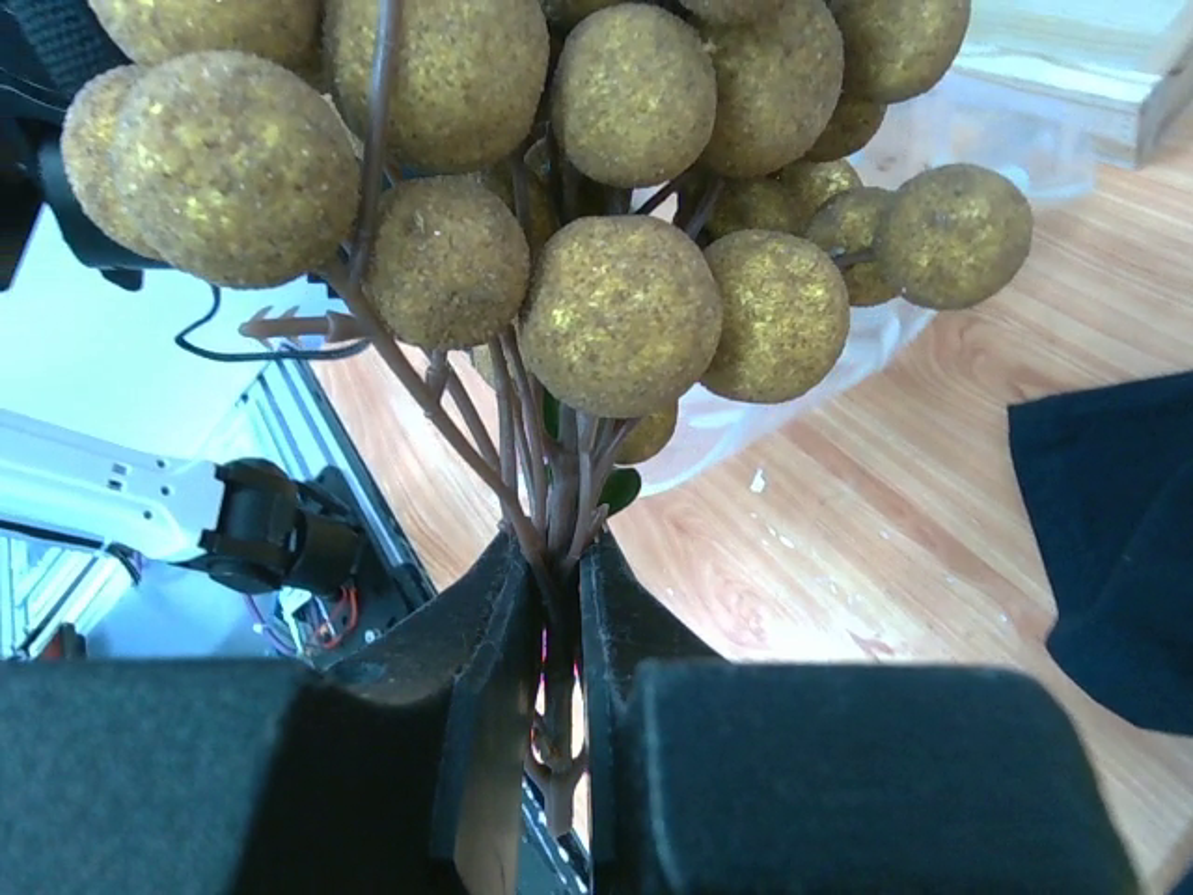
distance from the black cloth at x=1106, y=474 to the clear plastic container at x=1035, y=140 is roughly 20.6cm
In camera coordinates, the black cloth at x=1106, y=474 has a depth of 34.2cm.
